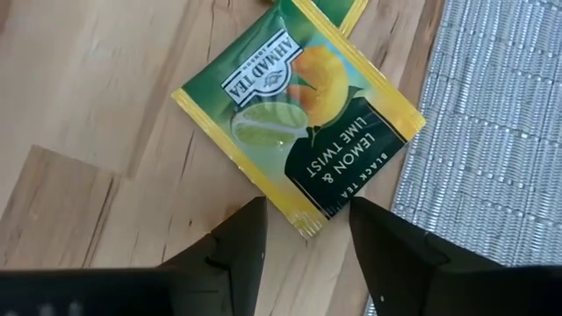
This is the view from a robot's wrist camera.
Aligning the TCP with the yellow-green packet at x=348, y=14 requires a shift to the right.
Right now, the yellow-and-green tea packet at x=291, y=101 is 4.1 cm from the gripper tips.
For the fingers to point right at the yellow-green packet at x=348, y=14, the wrist-cam view says move up.
The along-axis distance from the fingertips to the yellow-green packet at x=348, y=14 works out to 2.3 cm.
